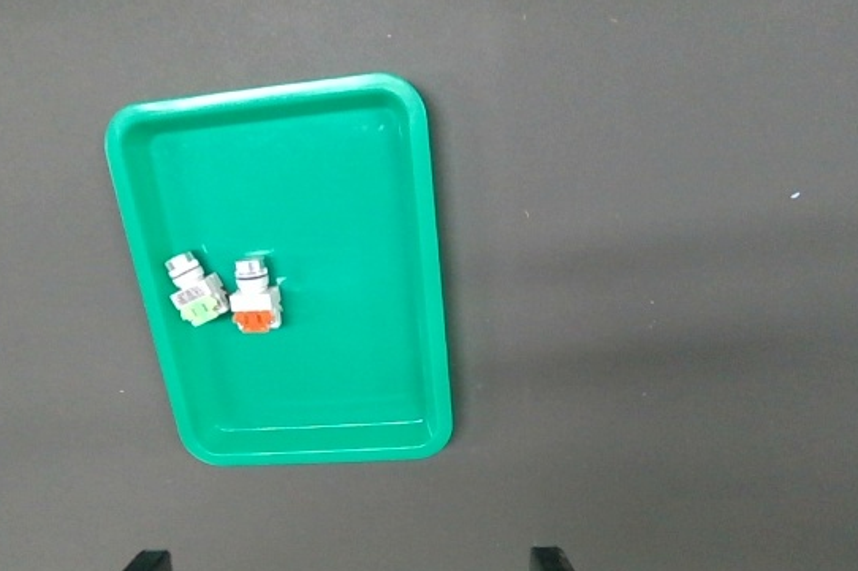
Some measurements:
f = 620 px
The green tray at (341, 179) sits 51 centimetres from the camera.
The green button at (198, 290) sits 54 centimetres from the camera.
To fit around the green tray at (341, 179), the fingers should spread 27 centimetres.
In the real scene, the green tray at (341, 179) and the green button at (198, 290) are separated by 16 centimetres, point to point.
